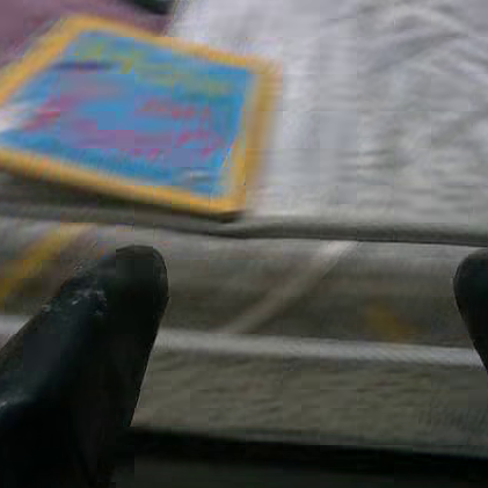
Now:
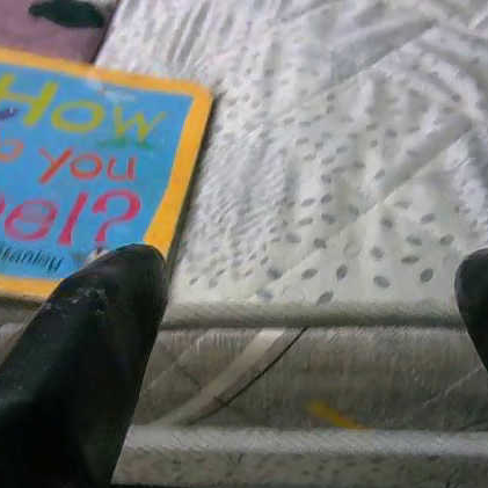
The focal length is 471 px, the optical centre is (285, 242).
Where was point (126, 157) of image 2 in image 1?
[203, 107]
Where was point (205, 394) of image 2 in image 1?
[275, 296]
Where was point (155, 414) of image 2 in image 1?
[229, 314]
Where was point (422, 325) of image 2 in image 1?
[465, 244]
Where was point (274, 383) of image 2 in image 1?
[334, 289]
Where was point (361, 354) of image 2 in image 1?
[408, 267]
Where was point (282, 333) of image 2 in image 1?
[341, 247]
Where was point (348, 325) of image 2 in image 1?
[399, 242]
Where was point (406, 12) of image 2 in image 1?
[434, 24]
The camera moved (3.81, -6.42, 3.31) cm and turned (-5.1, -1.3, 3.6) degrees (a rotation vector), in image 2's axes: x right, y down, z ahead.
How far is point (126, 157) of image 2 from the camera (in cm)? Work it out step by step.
In image 1: (203, 107)
Lens distortion: small
With the camera's turn undone = (203, 107) rotated by (5.1, 1.3, -3.6) degrees = (202, 66)
Parallax in y = 66 − 157 = -91 px
Pixels from centre = 66 − 242 = -176 px
Depth = (focal length × move down − pixels from centre × move ahead) / parallax = (471 × (-6.42) − (-176) × 3.31) / (-91) = (-3023.82 − (-582.56)) / (-91) = -2441.26 / (-91) = 26.8 cm
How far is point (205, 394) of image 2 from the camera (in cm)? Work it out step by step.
In image 1: (275, 296)
Lens distortion: small
With the camera's turn undone = (275, 296) rotated by (5.1, 1.3, -3.6) degrees = (288, 254)
Parallax in y = 254 − 394 = -140 px
Pixels from centre = 254 − 242 = 12 px
Depth = (focal length × move down − pixels from centre × move ahead) / parallax = (471 × (-6.42) − 12 × 3.31) / (-140) = (-3023.82 − 39.72) / (-140) = -3063.54 / (-140) = 21.9 cm
